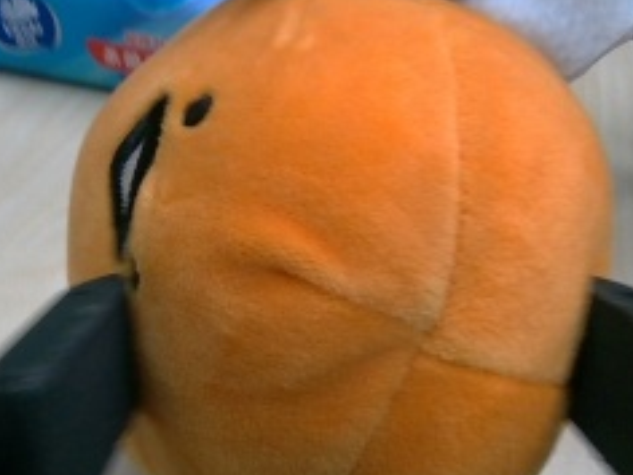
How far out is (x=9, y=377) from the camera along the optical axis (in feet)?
0.198

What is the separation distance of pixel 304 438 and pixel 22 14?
25.5cm

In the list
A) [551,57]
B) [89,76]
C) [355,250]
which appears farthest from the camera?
[89,76]

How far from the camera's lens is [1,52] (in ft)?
0.891

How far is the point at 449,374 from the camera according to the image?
0.246 feet

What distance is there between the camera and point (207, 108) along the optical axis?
0.080 meters

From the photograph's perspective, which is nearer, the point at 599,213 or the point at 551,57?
the point at 599,213

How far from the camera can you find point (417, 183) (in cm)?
7.1

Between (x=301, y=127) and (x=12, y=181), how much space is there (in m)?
0.202

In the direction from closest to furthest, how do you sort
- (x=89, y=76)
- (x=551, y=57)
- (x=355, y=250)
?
1. (x=355, y=250)
2. (x=551, y=57)
3. (x=89, y=76)

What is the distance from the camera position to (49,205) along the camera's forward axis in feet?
0.741

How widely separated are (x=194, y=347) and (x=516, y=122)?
51 millimetres

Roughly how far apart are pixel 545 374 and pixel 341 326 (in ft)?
0.106

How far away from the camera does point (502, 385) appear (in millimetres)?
78

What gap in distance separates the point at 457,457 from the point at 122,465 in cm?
11.4

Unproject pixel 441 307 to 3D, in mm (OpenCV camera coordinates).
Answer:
(16, 9, 73)

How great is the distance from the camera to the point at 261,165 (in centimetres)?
7.3

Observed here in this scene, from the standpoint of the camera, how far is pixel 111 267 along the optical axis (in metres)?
0.090

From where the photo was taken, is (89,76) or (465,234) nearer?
(465,234)

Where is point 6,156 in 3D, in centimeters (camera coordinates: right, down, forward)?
(-13.1, -3.4, 24.3)

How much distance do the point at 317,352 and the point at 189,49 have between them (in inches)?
1.99

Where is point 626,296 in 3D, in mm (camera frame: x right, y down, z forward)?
(45, 9, 86)
